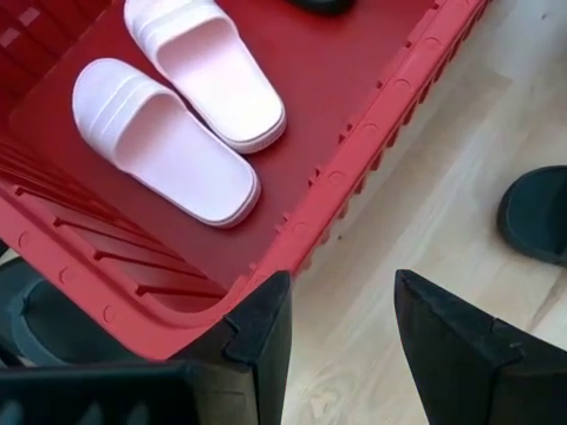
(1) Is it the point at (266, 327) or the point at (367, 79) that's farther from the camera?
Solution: the point at (367, 79)
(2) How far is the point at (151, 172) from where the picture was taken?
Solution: 40.6 cm
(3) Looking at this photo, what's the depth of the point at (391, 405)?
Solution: 33.5 cm
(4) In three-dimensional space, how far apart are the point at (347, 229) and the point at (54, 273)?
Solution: 26.3 cm
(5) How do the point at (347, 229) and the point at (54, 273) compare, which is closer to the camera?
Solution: the point at (54, 273)
